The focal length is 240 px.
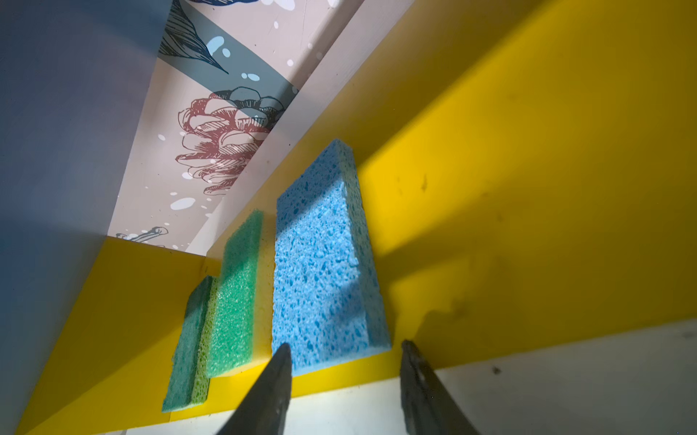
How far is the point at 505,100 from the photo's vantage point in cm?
10.0

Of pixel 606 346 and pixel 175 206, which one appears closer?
pixel 606 346

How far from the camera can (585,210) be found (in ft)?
0.242

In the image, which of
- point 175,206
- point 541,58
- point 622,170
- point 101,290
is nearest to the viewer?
point 622,170

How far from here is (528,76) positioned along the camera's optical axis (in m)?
0.096

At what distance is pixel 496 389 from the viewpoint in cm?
8.5

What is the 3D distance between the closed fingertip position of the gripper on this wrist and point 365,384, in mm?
38

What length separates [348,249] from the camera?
0.381 ft

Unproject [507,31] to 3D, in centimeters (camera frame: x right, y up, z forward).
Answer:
(7.2, 7.6, 10.9)

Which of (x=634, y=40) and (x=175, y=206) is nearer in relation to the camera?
(x=634, y=40)

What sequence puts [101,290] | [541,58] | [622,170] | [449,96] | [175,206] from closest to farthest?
[622,170]
[541,58]
[449,96]
[101,290]
[175,206]

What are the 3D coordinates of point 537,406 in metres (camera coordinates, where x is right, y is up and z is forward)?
(0.060, -0.056, 0.076)

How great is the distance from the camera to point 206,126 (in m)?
0.407

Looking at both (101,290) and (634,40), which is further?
(101,290)

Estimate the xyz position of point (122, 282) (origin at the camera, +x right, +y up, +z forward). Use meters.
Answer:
(-0.272, -0.077, 0.297)

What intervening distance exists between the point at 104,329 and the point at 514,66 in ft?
1.373

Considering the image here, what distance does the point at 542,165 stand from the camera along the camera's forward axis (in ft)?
0.275

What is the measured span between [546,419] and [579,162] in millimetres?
74

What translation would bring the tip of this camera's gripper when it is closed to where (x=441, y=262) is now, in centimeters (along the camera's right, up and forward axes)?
(3.9, 3.2, 0.7)

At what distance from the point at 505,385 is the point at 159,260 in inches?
15.53

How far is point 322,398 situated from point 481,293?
0.110m

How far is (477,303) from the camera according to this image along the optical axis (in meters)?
0.089

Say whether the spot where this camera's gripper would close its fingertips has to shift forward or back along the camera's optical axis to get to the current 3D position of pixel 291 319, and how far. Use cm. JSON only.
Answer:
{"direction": "forward", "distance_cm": 3.5}

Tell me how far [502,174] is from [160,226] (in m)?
0.711

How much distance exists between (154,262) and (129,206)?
308 mm

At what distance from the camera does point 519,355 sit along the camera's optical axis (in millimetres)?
83

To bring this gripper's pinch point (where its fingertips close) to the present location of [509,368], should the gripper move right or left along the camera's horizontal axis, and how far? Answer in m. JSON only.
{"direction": "right", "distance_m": 0.055}
